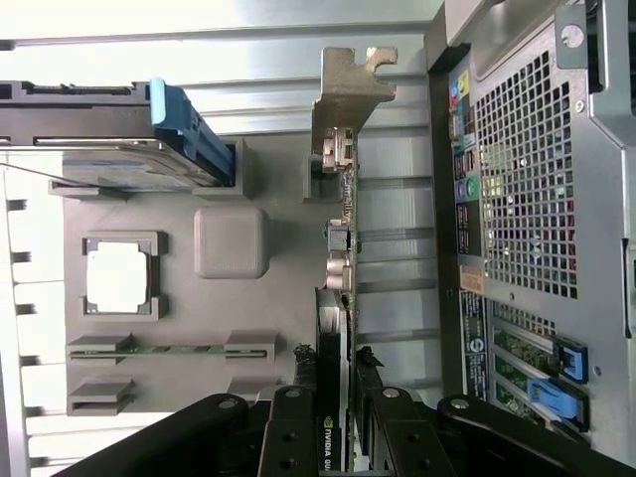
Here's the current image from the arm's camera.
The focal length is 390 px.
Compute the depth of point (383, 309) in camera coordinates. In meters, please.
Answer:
0.305 meters.
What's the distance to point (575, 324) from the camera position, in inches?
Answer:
6.5 inches.
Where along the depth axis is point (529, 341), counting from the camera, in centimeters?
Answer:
21.1 centimeters.
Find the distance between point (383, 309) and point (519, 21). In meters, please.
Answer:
0.203 meters.
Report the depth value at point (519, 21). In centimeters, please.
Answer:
19.3 centimeters.
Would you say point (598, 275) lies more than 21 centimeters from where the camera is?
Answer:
Nope.
